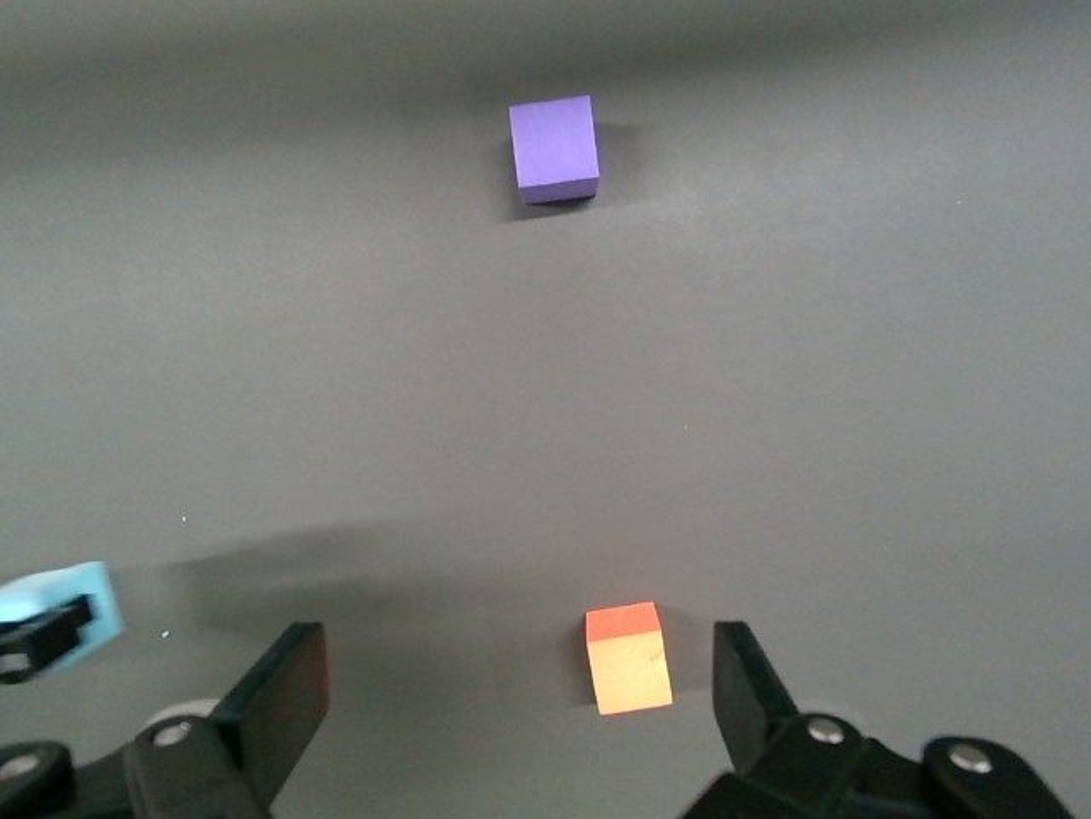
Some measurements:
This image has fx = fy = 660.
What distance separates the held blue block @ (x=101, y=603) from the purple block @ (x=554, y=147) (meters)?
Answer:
Approximately 0.474 meters
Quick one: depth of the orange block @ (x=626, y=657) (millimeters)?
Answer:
Approximately 529 millimeters
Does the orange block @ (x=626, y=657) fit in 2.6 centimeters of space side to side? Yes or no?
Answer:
No
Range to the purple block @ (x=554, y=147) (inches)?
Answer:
Approximately 19.1 inches
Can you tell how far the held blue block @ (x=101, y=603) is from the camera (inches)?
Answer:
Approximately 19.0 inches
